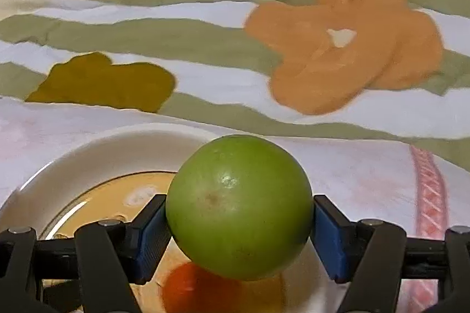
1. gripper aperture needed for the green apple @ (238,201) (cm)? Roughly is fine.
Somewhere near 4 centimeters.
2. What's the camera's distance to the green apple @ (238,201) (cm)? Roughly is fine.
Close to 11 centimeters.
